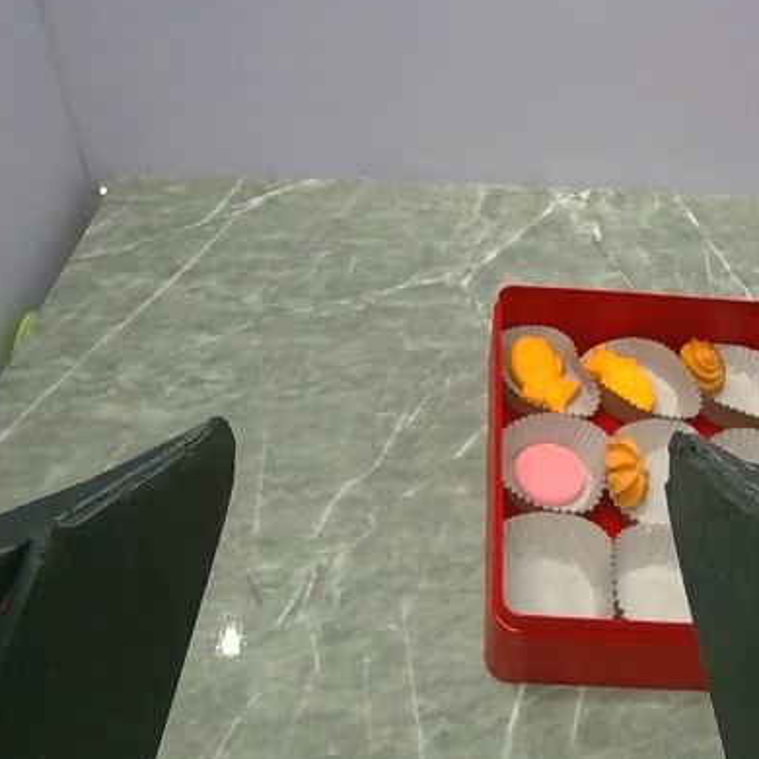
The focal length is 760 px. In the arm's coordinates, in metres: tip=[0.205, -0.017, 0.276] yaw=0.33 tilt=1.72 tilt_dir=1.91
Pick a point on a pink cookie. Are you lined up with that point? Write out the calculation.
Pink cookie: pixel (551, 475)
Where the gripper would land if lowered vertically: below the image
Gap right in the image ≈ 0.070 m
Gap up in the image ≈ 0.204 m
Image right, in the arm's axes = (cos(yaw), sin(yaw)) = (cos(0.33), sin(0.33)) = (0.946, 0.324)
Image up, in the arm's axes = (-sin(yaw), cos(yaw)) = (-0.324, 0.946)
Move = gap right * image right + gap up * image up = 0.070 * (0.946, 0.324) + 0.204 * (-0.324, 0.946) = (0.000, 0.216) m
Target = tip + move = (0.205, -0.017) + (0.000, 0.216) = (0.205, 0.199) m
Distance to move = sqrt(0.000^2 + 0.216^2) = 0.216 m
Lined up (within 0.02 m)? 0.216 >= 0.02, so no
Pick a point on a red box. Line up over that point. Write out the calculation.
Red box: pixel (543, 650)
Where the gripper would land if lowered vertically: below the image
Gap right in the image ≈ 0.054 m
Gap up in the image ≈ 0.075 m
Image right, in the arm's axes = (cos(yaw), sin(yaw)) = (cos(0.33), sin(0.33)) = (0.946, 0.324)
Image up, in the arm's axes = (-sin(yaw), cos(yaw)) = (-0.324, 0.946)
Move = gap right * image right + gap up * image up = 0.054 * (0.946, 0.324) + 0.075 * (-0.324, 0.946) = (0.027, 0.088) m
Target = tip + move = (0.205, -0.017) + (0.027, 0.088) = (0.232, 0.071) m
Distance to move = sqrt(0.027^2 + 0.088^2) = 0.092 m
Already lined up (within 0.02 m)? 0.092 >= 0.02, so no
